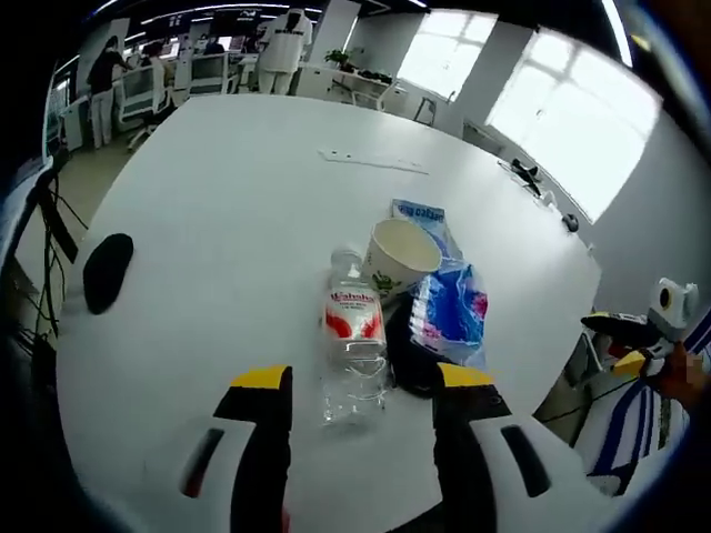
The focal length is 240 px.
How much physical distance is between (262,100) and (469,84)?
3.05m

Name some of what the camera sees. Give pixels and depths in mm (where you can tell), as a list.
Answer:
- water bottle (354, 350)
- paper cup (403, 252): 235 mm
- white table (223, 211): 271 mm
- blue snack bags (453, 311): 232 mm

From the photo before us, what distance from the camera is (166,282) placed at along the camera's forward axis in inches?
7.27

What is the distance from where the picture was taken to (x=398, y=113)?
9.476 ft

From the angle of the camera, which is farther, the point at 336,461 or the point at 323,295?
the point at 323,295

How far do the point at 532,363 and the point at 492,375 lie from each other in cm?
11.2

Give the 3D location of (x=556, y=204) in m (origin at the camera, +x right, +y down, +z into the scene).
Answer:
(1.365, -0.429, 1.208)

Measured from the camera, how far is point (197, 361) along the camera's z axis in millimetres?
157

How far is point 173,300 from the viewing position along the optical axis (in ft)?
0.59

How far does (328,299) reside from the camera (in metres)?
0.20

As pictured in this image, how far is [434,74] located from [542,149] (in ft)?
7.22

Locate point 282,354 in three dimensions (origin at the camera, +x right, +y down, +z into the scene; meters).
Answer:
(-0.073, 0.081, 0.194)

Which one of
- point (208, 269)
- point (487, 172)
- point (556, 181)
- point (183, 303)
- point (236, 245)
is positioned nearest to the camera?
point (183, 303)

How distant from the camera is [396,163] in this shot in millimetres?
540

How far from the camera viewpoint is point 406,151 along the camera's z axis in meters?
0.63

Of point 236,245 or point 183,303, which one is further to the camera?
point 236,245

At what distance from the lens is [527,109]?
171.4 cm

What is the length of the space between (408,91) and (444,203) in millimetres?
3469
